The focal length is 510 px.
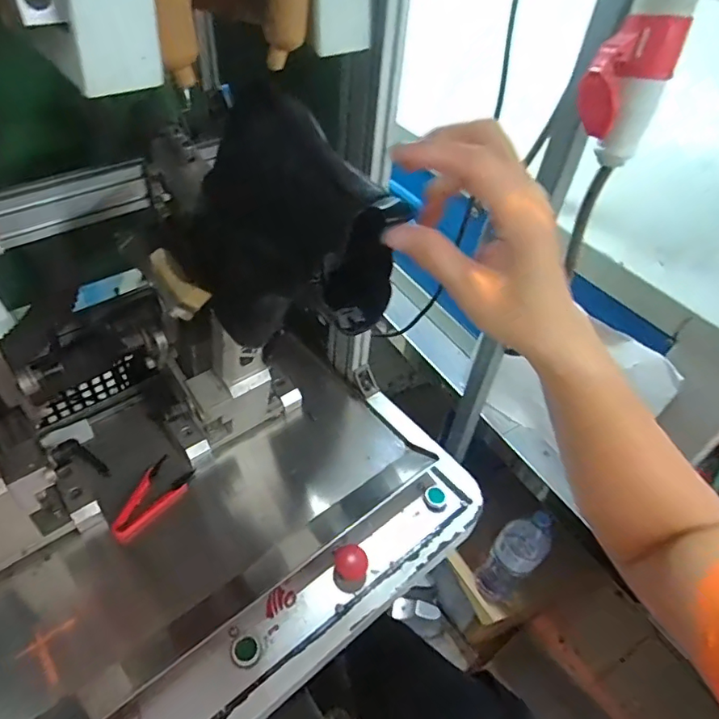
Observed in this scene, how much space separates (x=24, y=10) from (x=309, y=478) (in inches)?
26.70

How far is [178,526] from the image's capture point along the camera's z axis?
885mm

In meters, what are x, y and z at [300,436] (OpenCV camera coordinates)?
(-0.091, 0.118, 0.784)

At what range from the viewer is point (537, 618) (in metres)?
1.438

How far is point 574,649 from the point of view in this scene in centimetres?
139.0

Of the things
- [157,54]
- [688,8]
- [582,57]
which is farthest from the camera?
[582,57]

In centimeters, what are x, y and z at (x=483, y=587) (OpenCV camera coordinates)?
(28.0, 51.9, 120.1)

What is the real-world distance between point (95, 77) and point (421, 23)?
612mm

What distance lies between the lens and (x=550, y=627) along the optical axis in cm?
141.5

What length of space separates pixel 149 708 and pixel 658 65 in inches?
30.56

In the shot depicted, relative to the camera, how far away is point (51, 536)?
0.580m

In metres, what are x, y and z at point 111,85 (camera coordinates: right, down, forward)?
(-0.138, -0.152, 0.273)

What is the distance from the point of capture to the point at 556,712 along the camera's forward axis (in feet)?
4.141

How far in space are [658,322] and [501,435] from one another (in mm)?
337

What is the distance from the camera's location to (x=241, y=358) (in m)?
0.592

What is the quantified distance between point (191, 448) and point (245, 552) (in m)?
0.345

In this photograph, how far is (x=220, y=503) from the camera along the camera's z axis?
2.571 ft

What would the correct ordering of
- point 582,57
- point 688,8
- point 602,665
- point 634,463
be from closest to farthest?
point 634,463 < point 688,8 < point 582,57 < point 602,665

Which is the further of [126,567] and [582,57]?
[126,567]

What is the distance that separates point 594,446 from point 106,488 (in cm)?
62.6

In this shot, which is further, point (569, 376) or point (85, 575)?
point (85, 575)

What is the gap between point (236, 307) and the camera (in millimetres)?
465

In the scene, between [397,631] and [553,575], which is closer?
[397,631]
